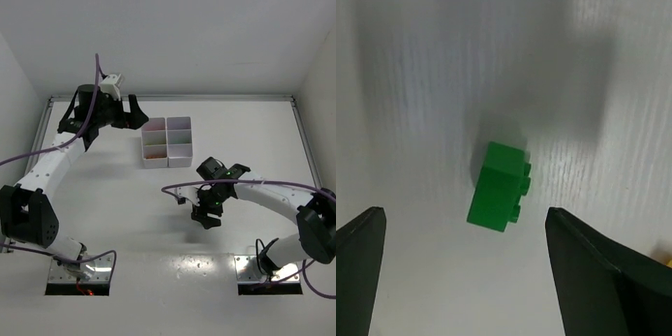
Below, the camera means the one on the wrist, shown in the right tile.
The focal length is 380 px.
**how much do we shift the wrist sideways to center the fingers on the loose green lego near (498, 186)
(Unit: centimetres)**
Around 1.5 cm to the right.

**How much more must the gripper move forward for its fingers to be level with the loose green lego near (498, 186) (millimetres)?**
The loose green lego near (498, 186): 23 mm.

